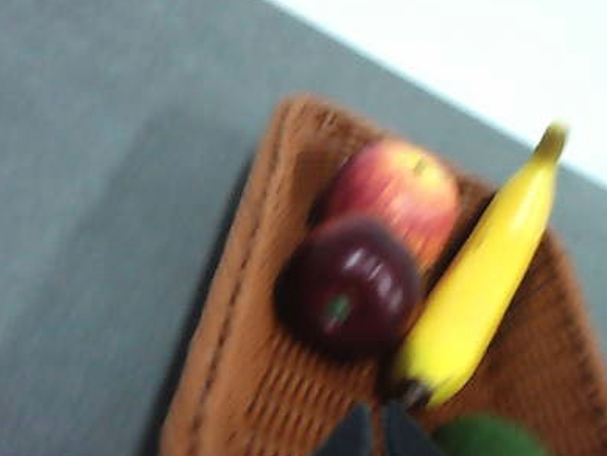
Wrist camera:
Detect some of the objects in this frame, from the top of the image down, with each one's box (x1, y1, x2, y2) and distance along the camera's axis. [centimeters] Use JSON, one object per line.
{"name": "yellow banana", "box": [392, 123, 567, 406], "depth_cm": 33.9}
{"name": "red apple", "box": [322, 140, 459, 269], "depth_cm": 35.3}
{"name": "red apple", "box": [275, 215, 422, 360], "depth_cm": 30.7}

